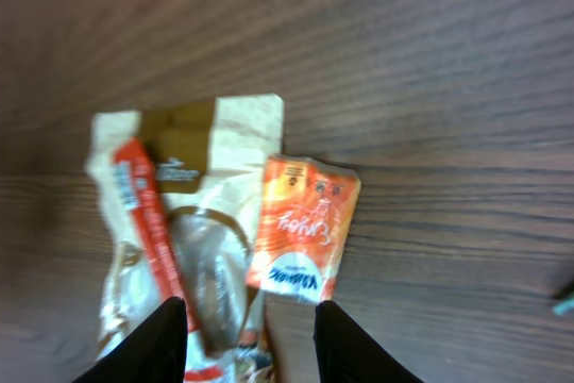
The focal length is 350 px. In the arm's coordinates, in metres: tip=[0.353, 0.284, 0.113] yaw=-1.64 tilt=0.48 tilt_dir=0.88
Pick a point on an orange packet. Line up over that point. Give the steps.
Orange packet: at (310, 192)
Spot straight below the gripper: (325, 232)
Gap right in the image ≈ -0.008 m
Gap up in the image ≈ 0.022 m
Image right, in the arm's axes = (cos(yaw), sin(yaw)) = (cos(-1.64), sin(-1.64)) = (-0.069, -0.998)
Image up, in the arm's axes = (-sin(yaw), cos(yaw)) = (0.998, -0.069)
Move = gap right * image right + gap up * image up = -0.008 * (-0.069, -0.998) + 0.022 * (0.998, -0.069) = (0.023, 0.006) m
Target = tip + move = (0.353, 0.284) + (0.023, 0.006) = (0.376, 0.290) m
Distance to move = sqrt(0.023^2 + 0.006^2) = 0.024 m
Lined up before moving (within 0.02 m)? 0.024 >= 0.02, so no
